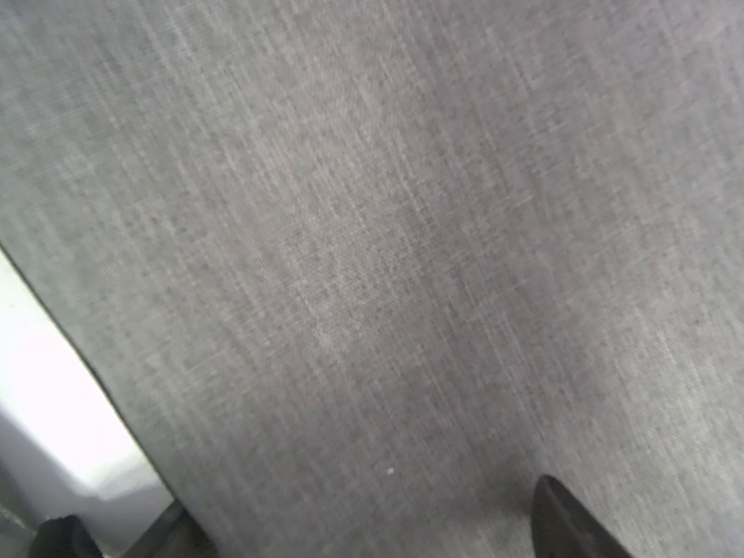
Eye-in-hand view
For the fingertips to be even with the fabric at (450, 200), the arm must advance 1 in.
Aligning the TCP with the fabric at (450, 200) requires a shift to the right.
